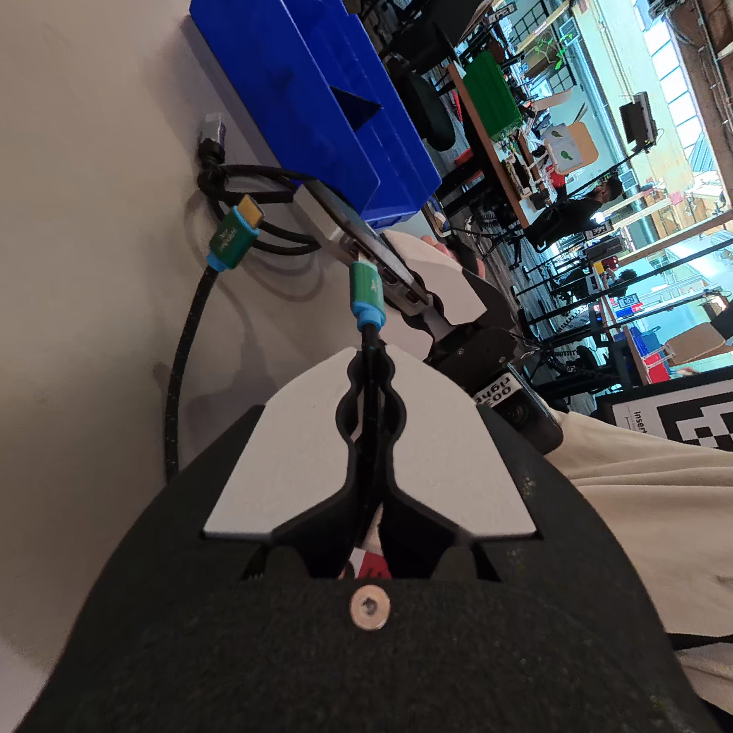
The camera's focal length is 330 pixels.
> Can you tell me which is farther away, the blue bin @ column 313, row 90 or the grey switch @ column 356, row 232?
The blue bin.
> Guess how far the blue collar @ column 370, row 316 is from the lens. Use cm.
13.9 cm.
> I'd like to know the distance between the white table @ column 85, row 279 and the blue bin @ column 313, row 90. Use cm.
27.9 cm.
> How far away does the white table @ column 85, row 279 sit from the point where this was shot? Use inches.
8.5 in.
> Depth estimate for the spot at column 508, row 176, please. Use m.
1.502 m.
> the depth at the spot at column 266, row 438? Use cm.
8.4 cm.
